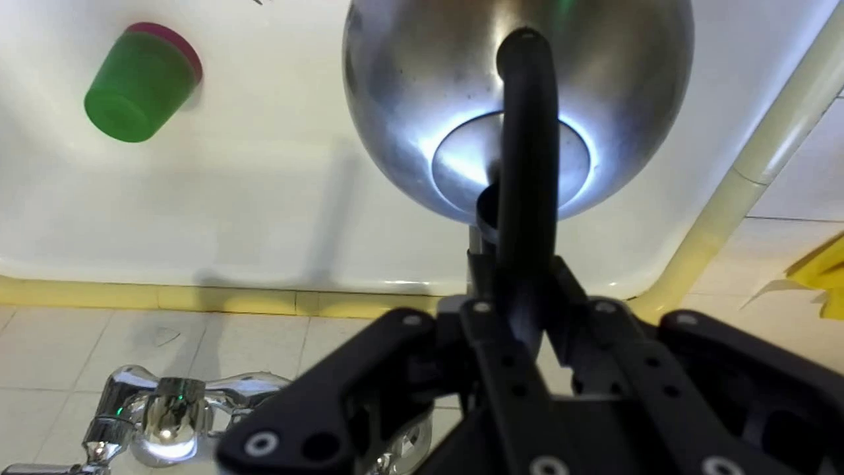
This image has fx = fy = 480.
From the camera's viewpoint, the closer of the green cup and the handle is the handle.
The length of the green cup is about 5 inches.
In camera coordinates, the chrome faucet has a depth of 14 inches.
